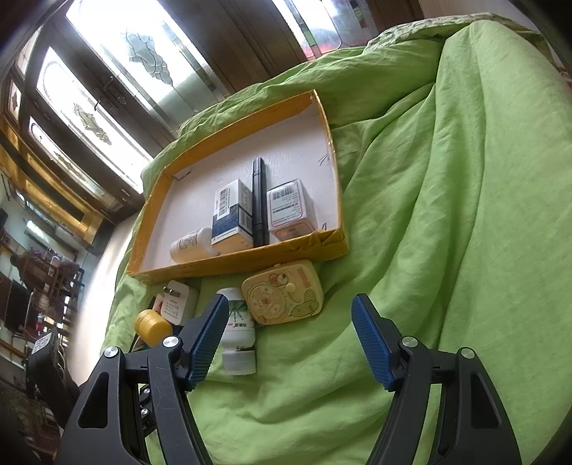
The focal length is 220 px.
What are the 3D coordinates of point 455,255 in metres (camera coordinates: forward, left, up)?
(0.126, -0.123, -0.010)

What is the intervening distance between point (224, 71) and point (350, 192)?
1016 mm

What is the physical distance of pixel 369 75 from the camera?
20.9 centimetres

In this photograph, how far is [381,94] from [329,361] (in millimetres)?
298

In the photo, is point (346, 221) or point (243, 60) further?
point (243, 60)

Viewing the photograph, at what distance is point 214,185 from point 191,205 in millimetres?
49

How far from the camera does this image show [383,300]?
0.433ft

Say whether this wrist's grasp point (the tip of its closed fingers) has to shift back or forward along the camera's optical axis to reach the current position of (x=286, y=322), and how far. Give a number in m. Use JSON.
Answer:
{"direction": "forward", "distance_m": 0.048}

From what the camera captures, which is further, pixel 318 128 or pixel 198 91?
pixel 198 91

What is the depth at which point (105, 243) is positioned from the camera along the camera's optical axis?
2.03 metres

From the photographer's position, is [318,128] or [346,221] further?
[318,128]

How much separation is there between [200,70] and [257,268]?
111.1cm

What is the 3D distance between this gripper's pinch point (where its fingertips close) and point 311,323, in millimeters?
49

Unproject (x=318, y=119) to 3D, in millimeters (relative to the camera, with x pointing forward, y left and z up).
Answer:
(265, -42, 167)

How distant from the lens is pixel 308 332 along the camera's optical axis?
163 millimetres

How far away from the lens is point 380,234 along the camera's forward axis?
0.569ft

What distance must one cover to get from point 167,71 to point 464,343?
4.453ft

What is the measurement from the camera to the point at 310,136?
25.9 centimetres

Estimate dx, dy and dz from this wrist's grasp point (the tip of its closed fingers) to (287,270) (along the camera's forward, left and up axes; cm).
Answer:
(3.5, 0.2, 1.5)

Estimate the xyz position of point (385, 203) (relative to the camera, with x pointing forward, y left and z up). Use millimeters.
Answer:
(183, -88, 35)

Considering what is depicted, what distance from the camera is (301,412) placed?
0.429 feet

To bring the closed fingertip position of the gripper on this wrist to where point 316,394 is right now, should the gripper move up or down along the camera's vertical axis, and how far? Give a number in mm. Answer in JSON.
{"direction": "down", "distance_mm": 73}

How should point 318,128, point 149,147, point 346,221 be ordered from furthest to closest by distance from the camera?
1. point 149,147
2. point 318,128
3. point 346,221

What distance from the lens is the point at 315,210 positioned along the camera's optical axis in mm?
210

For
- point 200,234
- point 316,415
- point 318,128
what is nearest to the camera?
point 316,415

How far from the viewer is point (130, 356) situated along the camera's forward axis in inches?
2.52

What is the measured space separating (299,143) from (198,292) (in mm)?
222
